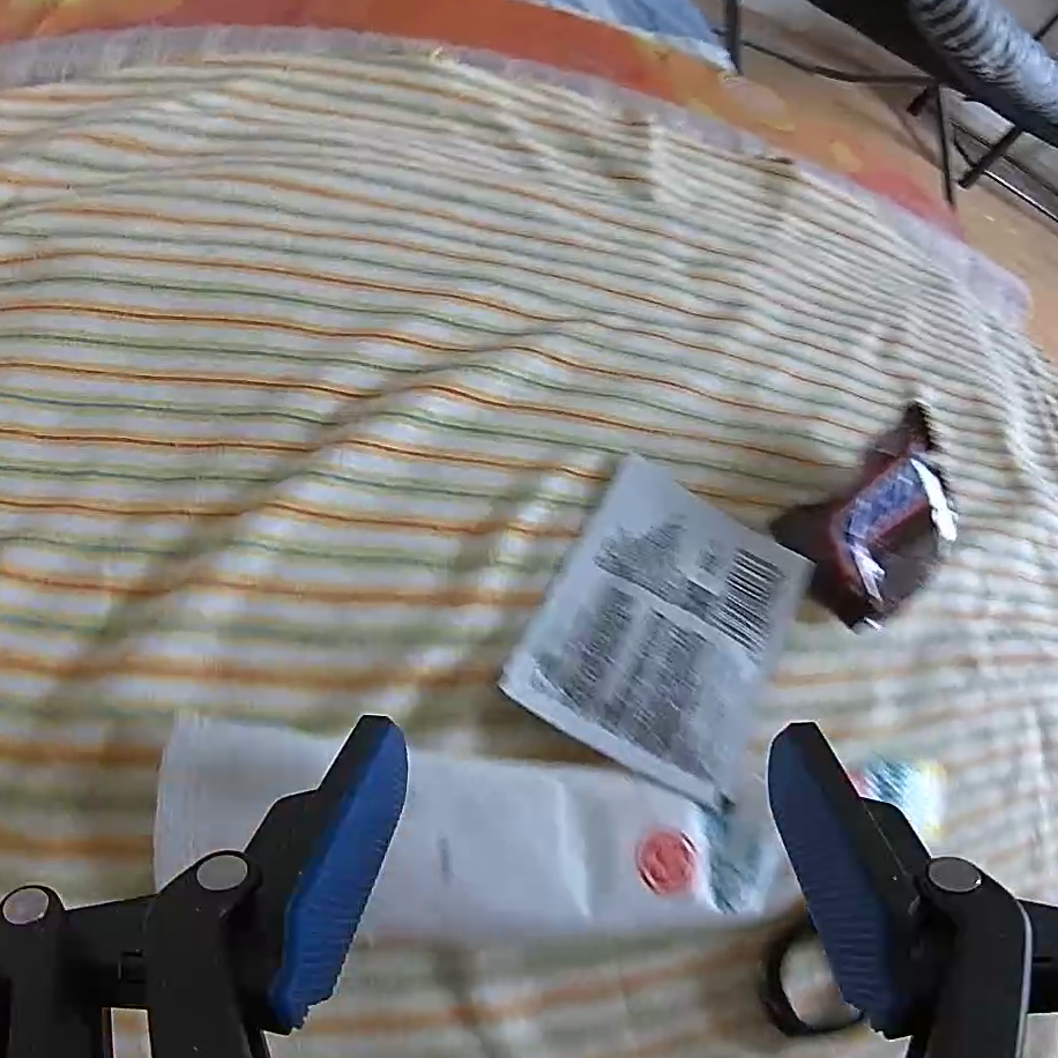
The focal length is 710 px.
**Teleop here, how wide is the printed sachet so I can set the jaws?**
0.059 metres

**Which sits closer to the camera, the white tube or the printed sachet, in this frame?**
the white tube

